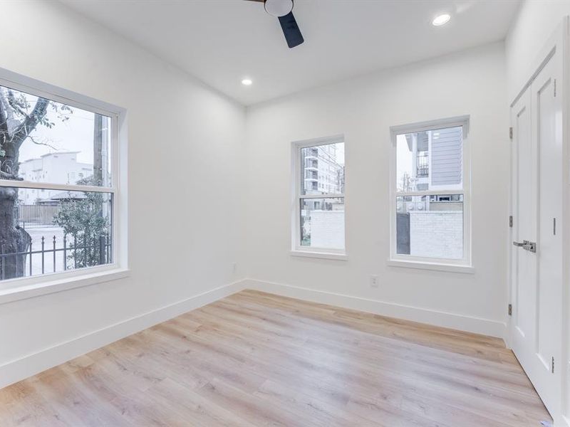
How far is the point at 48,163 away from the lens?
214cm

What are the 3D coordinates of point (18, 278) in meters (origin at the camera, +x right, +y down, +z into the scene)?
(-2.02, 0.49, 1.97)

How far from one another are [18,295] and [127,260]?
2.76 ft

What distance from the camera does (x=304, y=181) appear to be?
3977 mm

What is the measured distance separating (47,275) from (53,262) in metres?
0.11

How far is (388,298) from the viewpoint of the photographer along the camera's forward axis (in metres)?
3.21

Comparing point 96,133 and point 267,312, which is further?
point 267,312

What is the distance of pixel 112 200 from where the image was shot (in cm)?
261

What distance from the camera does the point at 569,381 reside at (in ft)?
4.75

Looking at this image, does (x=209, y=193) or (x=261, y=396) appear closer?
(x=261, y=396)

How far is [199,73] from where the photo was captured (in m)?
3.24

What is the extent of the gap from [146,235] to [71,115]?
1.26m

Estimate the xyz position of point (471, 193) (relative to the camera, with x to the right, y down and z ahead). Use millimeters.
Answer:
(1879, -207, 2870)

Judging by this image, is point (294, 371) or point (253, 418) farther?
point (294, 371)

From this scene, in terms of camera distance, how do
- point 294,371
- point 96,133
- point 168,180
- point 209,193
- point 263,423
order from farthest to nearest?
point 209,193 > point 168,180 > point 96,133 > point 294,371 > point 263,423

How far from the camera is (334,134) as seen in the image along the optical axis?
3.55 m

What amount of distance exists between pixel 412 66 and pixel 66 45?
334 cm

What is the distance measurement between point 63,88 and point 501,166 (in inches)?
155

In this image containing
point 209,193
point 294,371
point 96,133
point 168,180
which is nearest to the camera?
point 294,371

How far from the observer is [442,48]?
283cm

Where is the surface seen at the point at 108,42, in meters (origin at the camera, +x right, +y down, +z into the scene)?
(-1.62, -1.57, 2.42)

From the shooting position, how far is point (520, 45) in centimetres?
225

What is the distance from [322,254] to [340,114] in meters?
1.81
